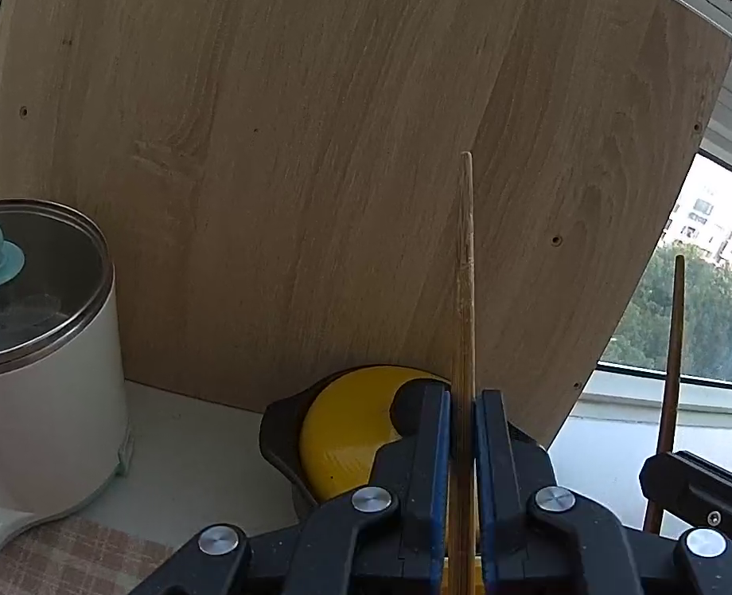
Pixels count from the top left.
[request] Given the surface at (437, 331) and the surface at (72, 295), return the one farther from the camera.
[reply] surface at (437, 331)
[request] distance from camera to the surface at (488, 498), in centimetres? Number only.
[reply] 7.9
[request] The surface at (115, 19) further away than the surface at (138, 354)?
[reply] no
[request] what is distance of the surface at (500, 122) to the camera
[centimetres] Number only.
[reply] 29.9
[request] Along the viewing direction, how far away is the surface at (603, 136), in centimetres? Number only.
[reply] 30.1
